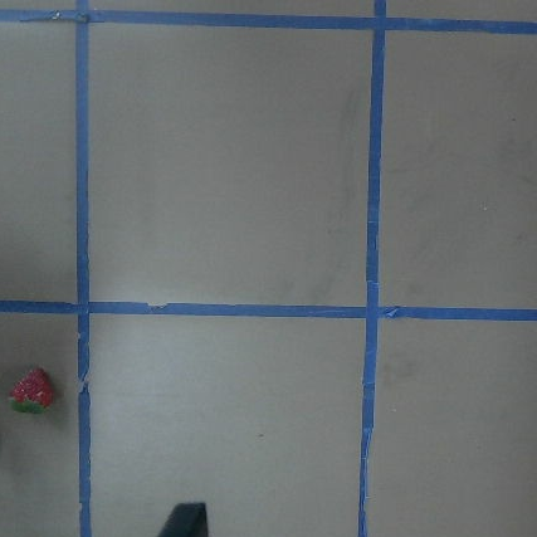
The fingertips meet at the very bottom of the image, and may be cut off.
> How far to the left or right of where the gripper is pointing is the strawberry at pixel [32, 395]?
10.4 inches to the left
> Advance the TCP 7 inches along its approach direction: would it remain short of the strawberry at pixel [32, 395]?
yes
